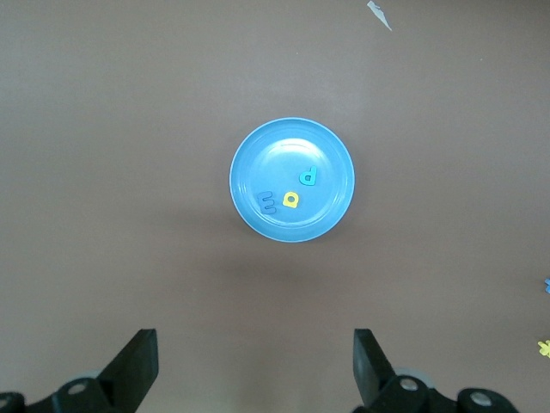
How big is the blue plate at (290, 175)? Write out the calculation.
Actual size ~ 19.7 cm
Edges: (229, 180), (354, 180)
Size in pixels = 354 - 229 = 125 px
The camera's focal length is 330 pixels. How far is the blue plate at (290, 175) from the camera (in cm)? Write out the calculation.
Distance from the camera = focal length * actual size / size in pixels = 330 * 19.7 / 125 = 52.0 cm
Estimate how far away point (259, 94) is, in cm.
52.7
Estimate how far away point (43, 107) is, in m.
0.535
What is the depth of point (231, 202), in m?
0.557
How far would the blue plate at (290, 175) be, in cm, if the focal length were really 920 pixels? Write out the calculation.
Distance from the camera = focal length * actual size / size in pixels = 920 * 19.7 / 125 = 145.0 cm
